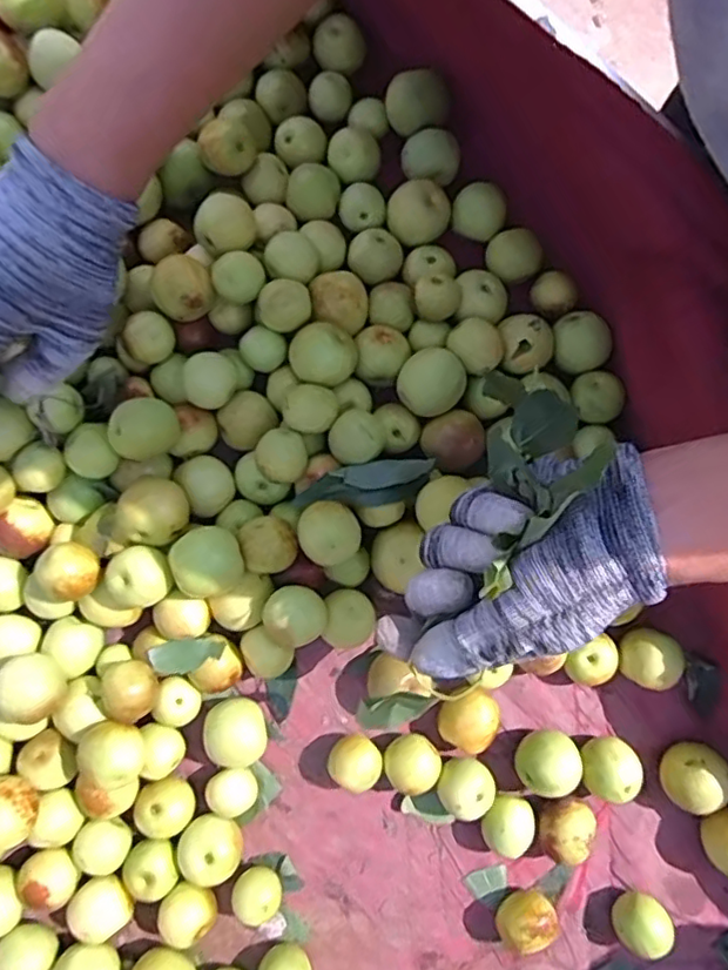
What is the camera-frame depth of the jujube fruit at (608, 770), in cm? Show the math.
Edge pixels: (612, 736), (612, 804)
Real size across the view ≈ 4.0 cm
Size in the image = 804 − 736 = 68 px
Focal length ≈ 680 px
Depth = focal length × real size ÷ size in the image = 680 × 4.0 ÷ 68 = 40.0 cm
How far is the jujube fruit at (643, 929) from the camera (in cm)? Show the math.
Edge pixels: (643, 892), (643, 958)
Real size across the view ≈ 3.9 cm
Size in the image = 958 − 892 = 66 px
Depth = focal length × real size ÷ size in the image = 680 × 3.9 ÷ 66 = 40.2 cm
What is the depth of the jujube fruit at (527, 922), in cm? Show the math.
Edge pixels: (526, 889), (526, 956)
Real size across the view ≈ 3.8 cm
Size in the image = 956 − 889 = 67 px
Depth = focal length × real size ÷ size in the image = 680 × 3.8 ÷ 67 = 38.6 cm
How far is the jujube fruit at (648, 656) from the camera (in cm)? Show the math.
Edge pixels: (619, 659), (685, 659)
Real size across the view ≈ 3.9 cm
Size in the image = 685 − 619 = 66 px
Depth = focal length × real size ÷ size in the image = 680 × 3.9 ÷ 66 = 40.2 cm
